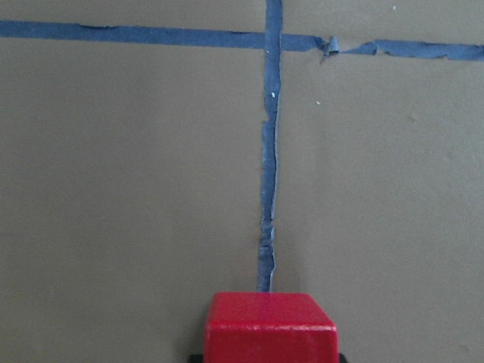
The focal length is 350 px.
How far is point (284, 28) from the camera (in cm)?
20.4
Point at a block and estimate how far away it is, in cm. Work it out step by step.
Pixel: (252, 327)
Endpoints: (206, 327), (335, 327)
Span in pixels = 335 - 206 = 129 px
True span: about 5.0 cm
Depth = focal length * true span / span in pixels = 350 * 5.0 / 129 = 13.6 cm
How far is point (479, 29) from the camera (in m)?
0.208
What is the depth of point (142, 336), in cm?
18.1
